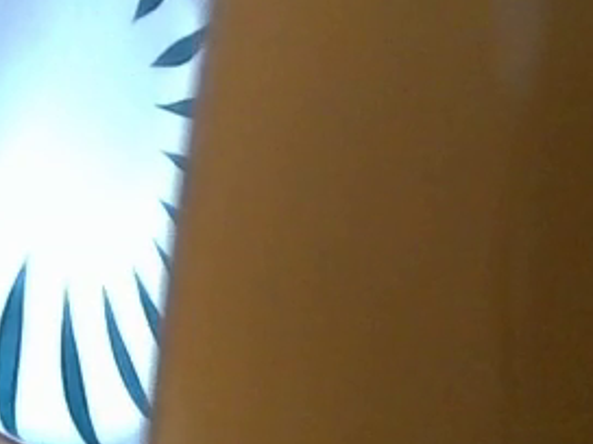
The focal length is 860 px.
**Question:** For this image, determine the depth of pixel <59, 103>. [m] Round it.
**Answer:** 0.24 m

**Question:** What is the distance between the camera and pixel <59, 20>, in m? Round it.
**Answer:** 0.24 m

**Question:** How far from the camera would you say pixel <149, 307> is, in m? Round it.
**Answer:** 0.25 m

**Question:** What's the z-distance of pixel <114, 349> from the camera, in m? Round it.
**Answer:** 0.23 m

**Question:** Find the distance between pixel <33, 85> and the camera. [m] Round it.
**Answer:** 0.23 m

**Question:** depth from camera for pixel <90, 144>
[m] Round it.
**Answer:** 0.25 m

**Question:** How far from pixel <35, 81> is pixel <59, 103>, in m? Round it.
**Answer:** 0.01 m

